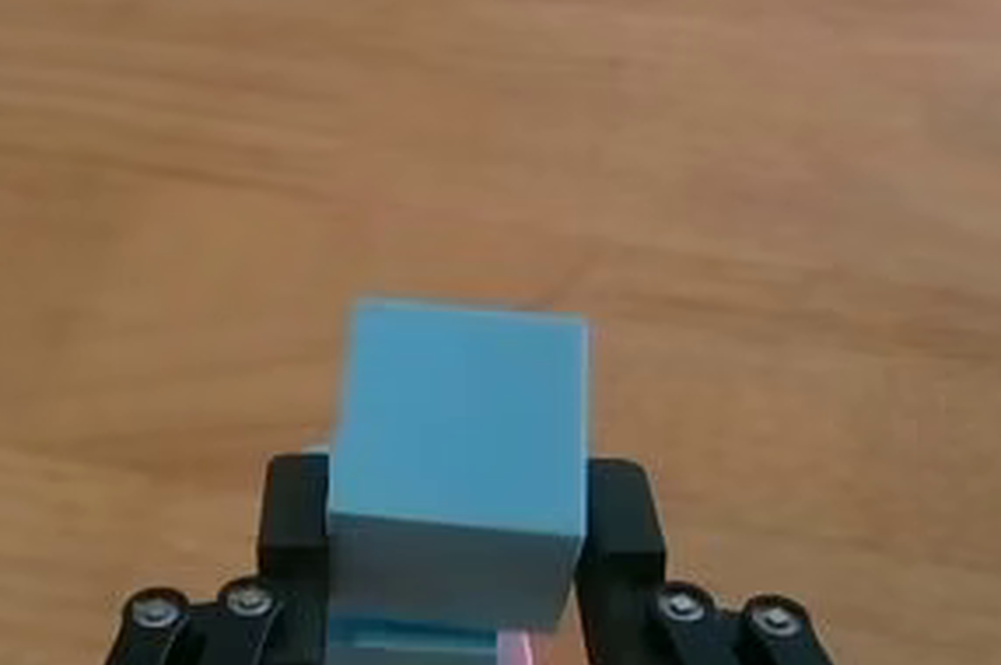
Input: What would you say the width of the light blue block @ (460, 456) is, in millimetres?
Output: 29 millimeters, roughly.
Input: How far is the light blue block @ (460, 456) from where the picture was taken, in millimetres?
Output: It's 161 millimeters away.
